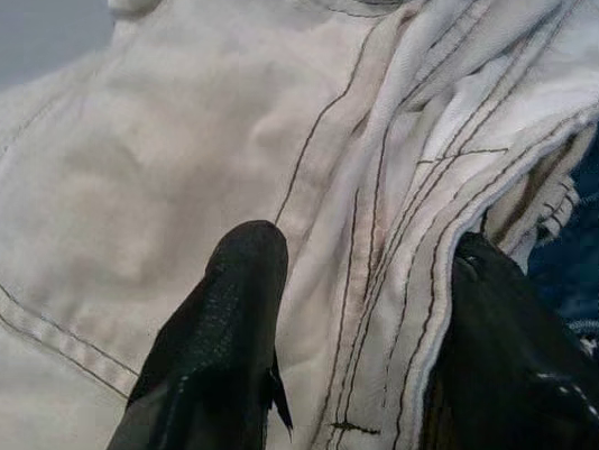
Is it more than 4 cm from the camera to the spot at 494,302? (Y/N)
Y.
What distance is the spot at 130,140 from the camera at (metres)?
About 0.143 m.
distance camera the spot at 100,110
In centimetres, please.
About 15.3 cm.
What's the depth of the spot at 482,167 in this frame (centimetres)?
About 10.7 cm.
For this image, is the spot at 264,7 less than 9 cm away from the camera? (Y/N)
N.
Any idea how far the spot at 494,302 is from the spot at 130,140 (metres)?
About 0.118 m.
